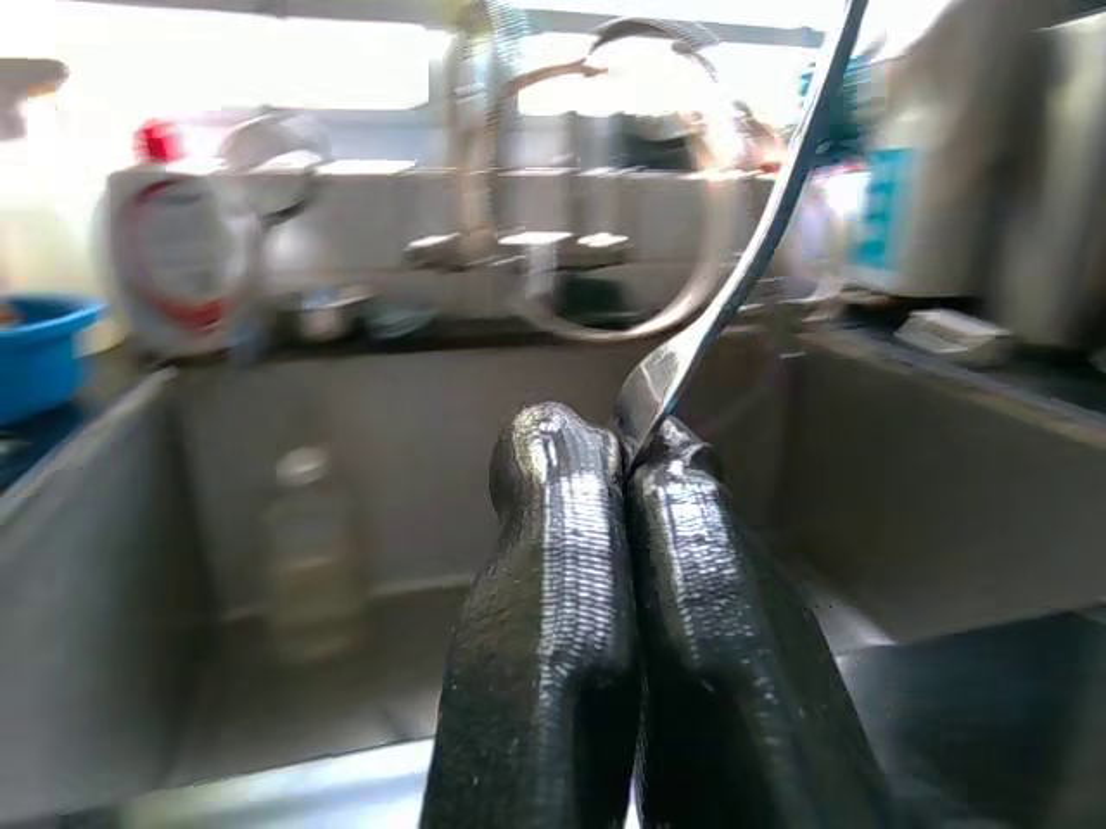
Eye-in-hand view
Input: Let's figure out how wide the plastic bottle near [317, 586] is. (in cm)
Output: 6.3 cm
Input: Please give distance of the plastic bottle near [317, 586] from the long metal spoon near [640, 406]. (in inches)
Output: 18.8 in
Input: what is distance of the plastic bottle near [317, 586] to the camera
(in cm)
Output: 51.6 cm
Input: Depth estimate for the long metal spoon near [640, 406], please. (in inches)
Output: 3.8 in
